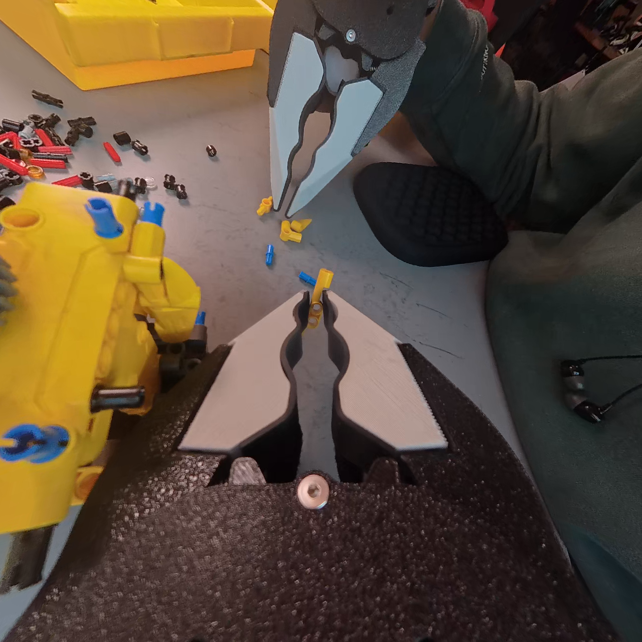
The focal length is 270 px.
Question: Along the viewing direction, how far away is the point at column 443, row 303?
Answer: 9.7 inches

Question: Camera distance of the point at column 567, row 407?
Answer: 7.4 inches

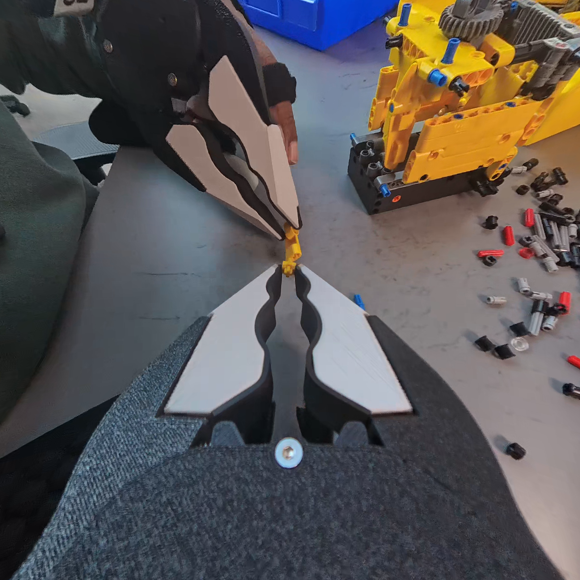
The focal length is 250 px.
Question: Along the viewing direction, how far away is the point at column 237, row 99?
Answer: 5.7 inches

Question: Camera distance of the point at column 477, row 92?
Answer: 7.2 inches

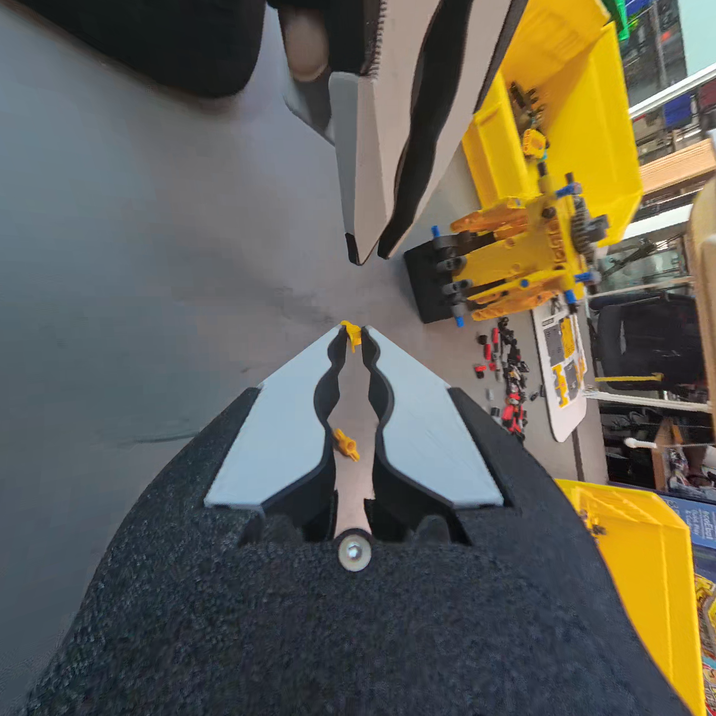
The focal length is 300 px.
Question: Along the viewing direction, how far away is the point at column 494, row 571?
Answer: 1.9 inches

Question: Camera distance of the point at column 127, row 240?
Answer: 4.7 inches

